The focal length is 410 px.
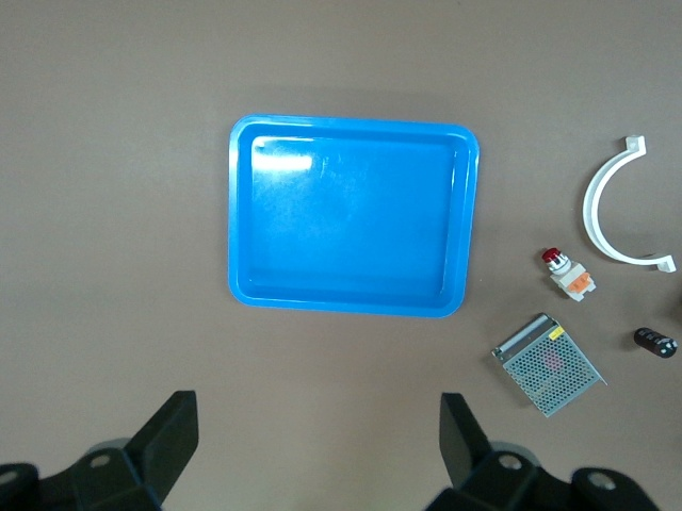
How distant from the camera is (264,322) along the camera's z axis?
24.54 inches

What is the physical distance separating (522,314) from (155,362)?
56.6cm

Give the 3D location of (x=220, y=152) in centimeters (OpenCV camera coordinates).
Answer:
(-17.6, -15.2, 58.2)

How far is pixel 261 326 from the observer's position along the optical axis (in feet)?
2.048

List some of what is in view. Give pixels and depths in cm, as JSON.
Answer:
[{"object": "blue tray", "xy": [245, 213], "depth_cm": 58.5}]

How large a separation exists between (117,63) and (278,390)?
52.4cm

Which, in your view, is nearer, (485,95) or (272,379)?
(485,95)

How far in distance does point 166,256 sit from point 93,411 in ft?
0.946

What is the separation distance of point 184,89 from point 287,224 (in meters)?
0.232

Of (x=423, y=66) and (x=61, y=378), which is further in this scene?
(x=61, y=378)

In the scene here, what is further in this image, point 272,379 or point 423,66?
point 272,379

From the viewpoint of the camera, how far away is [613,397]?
633 millimetres

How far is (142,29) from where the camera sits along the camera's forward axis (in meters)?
0.556

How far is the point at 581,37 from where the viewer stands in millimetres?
546

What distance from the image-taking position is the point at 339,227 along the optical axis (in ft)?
1.953

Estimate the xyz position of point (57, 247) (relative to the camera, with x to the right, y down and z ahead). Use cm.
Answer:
(-42.8, -1.9, 60.9)

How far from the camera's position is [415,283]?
0.607m

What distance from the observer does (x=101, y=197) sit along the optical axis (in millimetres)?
596
